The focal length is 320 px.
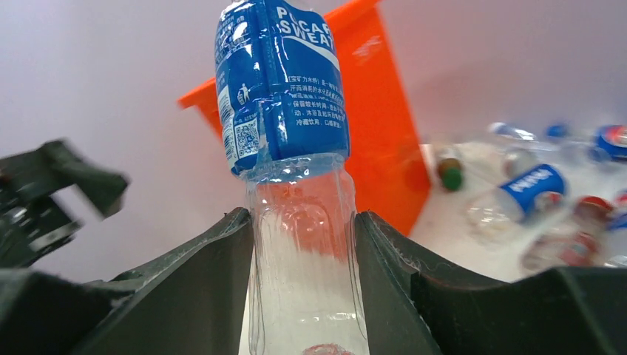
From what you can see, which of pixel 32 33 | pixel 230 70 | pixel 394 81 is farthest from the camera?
pixel 32 33

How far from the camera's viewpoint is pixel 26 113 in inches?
24.29

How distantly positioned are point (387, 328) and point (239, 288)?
0.049 meters

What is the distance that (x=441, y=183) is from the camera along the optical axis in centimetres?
64.3

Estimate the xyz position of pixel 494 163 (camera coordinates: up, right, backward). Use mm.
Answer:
(26, 339, -590)

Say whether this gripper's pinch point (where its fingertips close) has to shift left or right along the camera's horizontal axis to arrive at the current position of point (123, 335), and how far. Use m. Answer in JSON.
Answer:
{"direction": "left", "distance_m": 0.024}

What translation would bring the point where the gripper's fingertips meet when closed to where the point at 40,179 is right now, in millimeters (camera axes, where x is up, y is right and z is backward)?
(16, -252, -149)

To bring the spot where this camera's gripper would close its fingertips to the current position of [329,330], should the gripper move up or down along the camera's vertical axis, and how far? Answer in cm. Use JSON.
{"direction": "down", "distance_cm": 4.5}

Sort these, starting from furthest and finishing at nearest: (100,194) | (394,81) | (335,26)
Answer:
(394,81) > (335,26) > (100,194)

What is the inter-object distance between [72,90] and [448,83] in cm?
78.9

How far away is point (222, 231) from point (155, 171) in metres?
0.742

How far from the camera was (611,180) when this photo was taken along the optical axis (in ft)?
1.522

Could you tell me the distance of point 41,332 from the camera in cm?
3.2

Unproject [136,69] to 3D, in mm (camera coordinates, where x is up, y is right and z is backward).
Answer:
(247, -400, -728)

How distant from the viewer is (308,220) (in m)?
0.130

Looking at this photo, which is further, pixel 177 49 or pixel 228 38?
pixel 177 49

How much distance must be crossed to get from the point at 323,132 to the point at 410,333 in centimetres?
7.9

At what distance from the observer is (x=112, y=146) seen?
70.9 centimetres

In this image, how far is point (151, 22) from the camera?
74.1cm

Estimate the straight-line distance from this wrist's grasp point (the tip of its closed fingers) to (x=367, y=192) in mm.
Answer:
343

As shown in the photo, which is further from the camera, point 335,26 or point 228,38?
point 335,26

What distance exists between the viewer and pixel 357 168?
0.458 m

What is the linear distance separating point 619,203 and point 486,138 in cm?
30.7

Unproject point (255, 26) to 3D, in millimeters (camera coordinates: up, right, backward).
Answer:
(60, -22, -127)

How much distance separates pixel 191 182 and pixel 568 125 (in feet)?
2.685

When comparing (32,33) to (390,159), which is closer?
(390,159)

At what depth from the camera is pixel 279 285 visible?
0.129m
